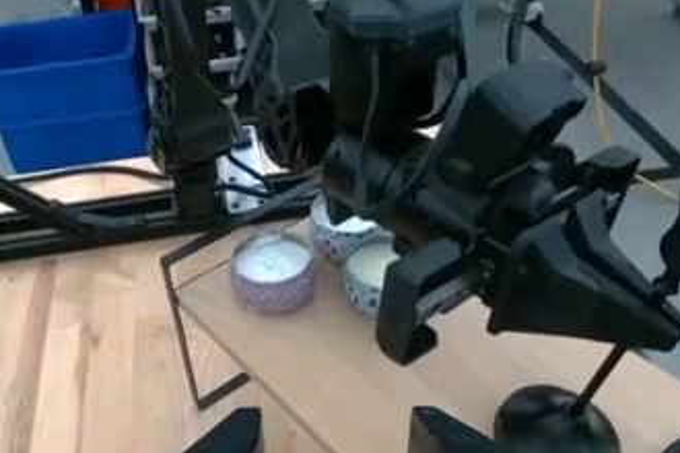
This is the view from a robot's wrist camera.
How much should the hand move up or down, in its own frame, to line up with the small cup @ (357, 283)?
82 mm down.

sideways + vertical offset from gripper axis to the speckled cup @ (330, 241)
36 mm right / 66 mm down.

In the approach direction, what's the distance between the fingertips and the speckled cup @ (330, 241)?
392 mm.

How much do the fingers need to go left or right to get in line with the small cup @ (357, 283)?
51 mm right.

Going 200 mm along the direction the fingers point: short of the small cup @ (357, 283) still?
Yep.

